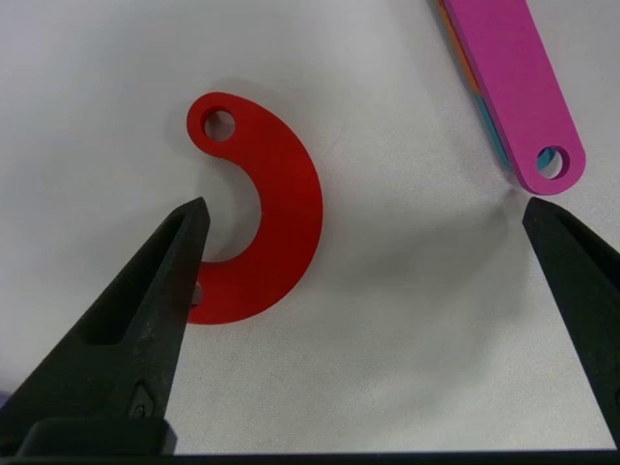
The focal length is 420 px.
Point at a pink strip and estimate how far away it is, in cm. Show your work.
Pixel: (520, 97)
Opposite edges: (484, 102), (554, 74)
Size in the image = √((554 - 484)² + (102 - 74)²) = 75 px
Actual size ≈ 2.1 cm
Depth = focal length · actual size / size in the image = 420 · 2.1 / 75 = 11.8 cm
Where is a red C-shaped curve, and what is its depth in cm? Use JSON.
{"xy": [279, 206], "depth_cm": 12.4}
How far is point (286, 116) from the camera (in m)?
0.127
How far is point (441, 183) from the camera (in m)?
0.129
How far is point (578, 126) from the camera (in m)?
0.128
